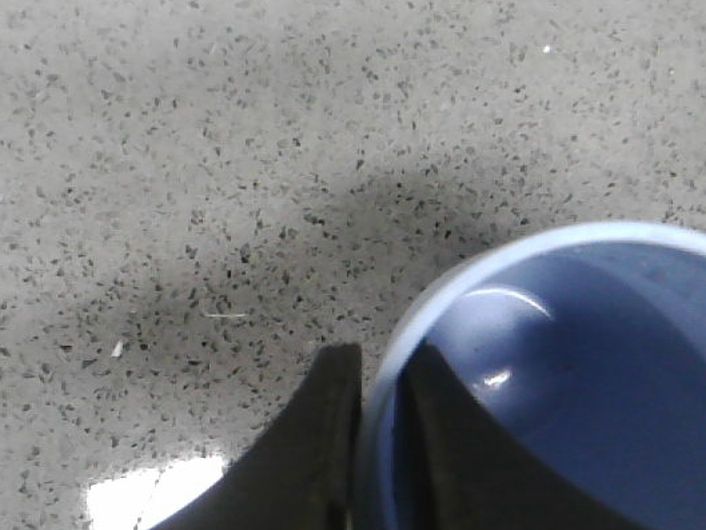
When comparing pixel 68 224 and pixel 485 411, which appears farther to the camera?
pixel 68 224

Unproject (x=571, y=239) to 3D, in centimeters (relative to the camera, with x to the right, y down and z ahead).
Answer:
(3.6, -0.4, 10.6)

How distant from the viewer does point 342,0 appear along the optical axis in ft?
0.678

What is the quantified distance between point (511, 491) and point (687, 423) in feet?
0.288

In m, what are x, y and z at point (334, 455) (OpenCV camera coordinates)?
(-0.002, 0.024, 0.085)

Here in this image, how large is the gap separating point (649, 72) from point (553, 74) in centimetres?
3.4

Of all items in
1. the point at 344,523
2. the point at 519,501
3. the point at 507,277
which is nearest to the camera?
the point at 519,501

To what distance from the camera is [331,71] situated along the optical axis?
205 mm

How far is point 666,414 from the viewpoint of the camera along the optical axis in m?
0.147

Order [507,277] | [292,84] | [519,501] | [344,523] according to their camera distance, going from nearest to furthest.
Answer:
[519,501]
[344,523]
[507,277]
[292,84]

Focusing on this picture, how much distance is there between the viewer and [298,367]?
0.199m

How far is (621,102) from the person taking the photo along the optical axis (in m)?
0.214

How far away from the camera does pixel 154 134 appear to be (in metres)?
0.198

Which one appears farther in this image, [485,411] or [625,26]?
[625,26]

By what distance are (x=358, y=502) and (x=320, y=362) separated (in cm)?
2.3

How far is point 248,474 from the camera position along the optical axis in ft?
0.259

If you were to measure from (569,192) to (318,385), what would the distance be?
137 mm

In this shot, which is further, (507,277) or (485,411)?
(507,277)

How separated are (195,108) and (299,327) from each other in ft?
0.242

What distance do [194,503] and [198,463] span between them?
0.420 feet

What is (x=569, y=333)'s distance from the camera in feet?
0.593

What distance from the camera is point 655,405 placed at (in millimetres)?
150

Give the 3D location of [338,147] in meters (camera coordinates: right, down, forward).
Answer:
(-0.005, -0.037, 0.204)
